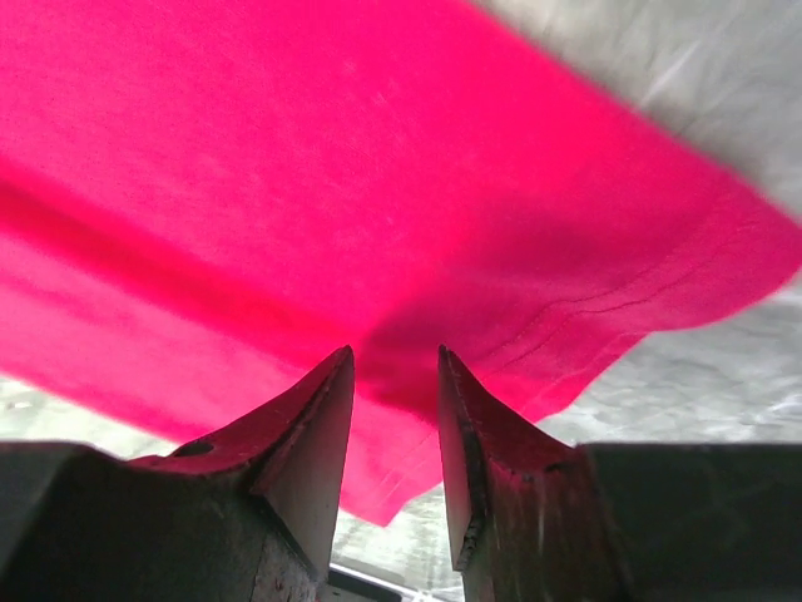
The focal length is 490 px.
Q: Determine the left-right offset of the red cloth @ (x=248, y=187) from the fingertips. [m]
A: left 0.037
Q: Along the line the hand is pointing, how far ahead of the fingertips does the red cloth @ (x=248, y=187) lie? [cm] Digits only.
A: 2.2
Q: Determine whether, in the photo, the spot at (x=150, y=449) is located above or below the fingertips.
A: below
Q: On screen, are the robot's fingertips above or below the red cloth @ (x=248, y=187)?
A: below
